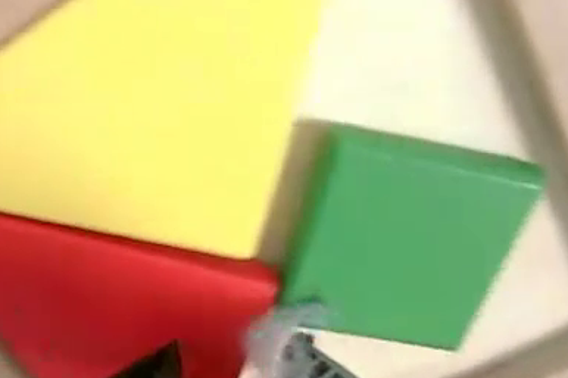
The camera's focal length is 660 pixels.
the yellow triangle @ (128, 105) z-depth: 101 mm
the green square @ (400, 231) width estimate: 35 mm
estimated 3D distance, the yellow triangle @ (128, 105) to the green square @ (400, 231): 49 mm
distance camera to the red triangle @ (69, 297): 119 mm
